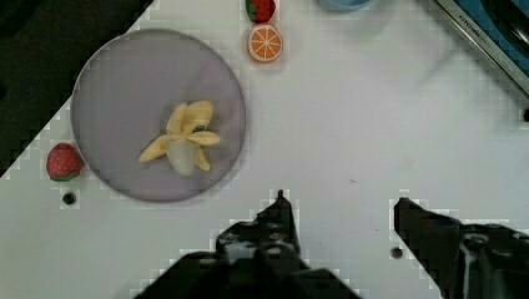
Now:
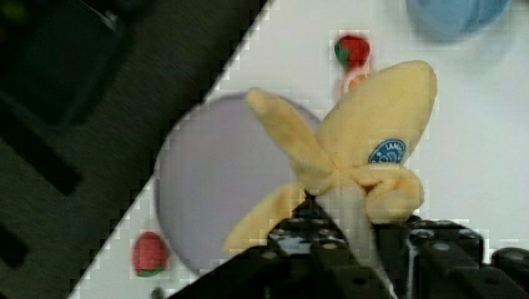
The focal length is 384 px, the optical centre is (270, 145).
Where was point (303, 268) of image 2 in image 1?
on the gripper
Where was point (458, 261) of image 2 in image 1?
on the gripper
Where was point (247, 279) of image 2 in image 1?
on the gripper
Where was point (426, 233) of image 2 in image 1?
on the gripper
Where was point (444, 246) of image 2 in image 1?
on the gripper
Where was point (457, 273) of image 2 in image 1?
on the gripper
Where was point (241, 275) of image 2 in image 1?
on the gripper
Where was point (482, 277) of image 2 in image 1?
on the gripper
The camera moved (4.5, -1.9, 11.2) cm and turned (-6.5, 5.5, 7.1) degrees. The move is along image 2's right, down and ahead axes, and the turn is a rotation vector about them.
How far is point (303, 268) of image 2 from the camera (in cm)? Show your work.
Match in image 1: it moves with the camera, so can't triangulate
Depth by eye ≈ 10.5 cm
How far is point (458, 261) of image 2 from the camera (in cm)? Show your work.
Match in image 1: it moves with the camera, so can't triangulate
Depth by eye ≈ 10.8 cm
